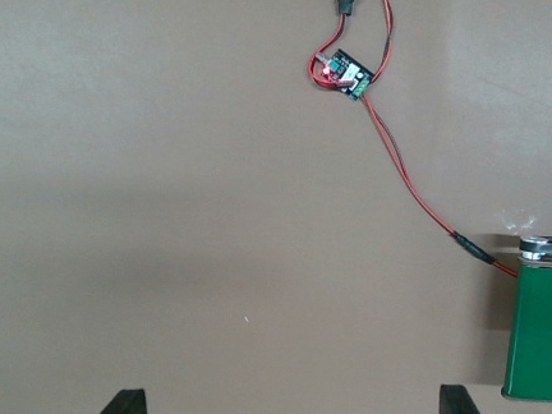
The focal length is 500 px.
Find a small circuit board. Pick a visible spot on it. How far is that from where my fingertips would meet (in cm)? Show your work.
Where the fingertips would meet: at (296, 398), depth ≈ 16.4 cm
Small circuit board: at (344, 70), depth ≈ 53.9 cm
Ahead = object depth − fingertip depth = 53.9 − 16.4 = 37.5 cm
Right of the fingertips ≈ 2.9 cm
Down from the fingertips ≈ -21.5 cm
Total distance = √(ahead² + right² + down²) = √(37.5² + 2.9² + (-21.5)²) = 43.3 cm
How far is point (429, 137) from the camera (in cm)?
56.1
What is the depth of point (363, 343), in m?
0.602
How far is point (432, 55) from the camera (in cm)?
54.6
